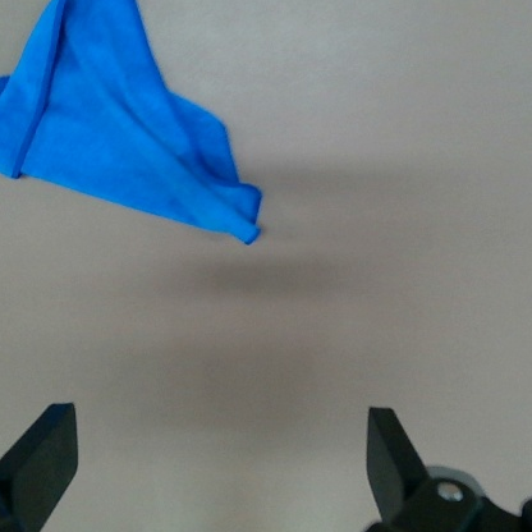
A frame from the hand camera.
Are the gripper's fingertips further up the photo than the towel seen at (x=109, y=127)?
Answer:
no
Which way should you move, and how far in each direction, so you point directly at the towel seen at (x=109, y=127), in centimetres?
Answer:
left: 12.4 and up: 12.6
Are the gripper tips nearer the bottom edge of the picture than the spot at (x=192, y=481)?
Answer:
no
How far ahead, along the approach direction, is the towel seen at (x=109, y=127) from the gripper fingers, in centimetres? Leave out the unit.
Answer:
30.7
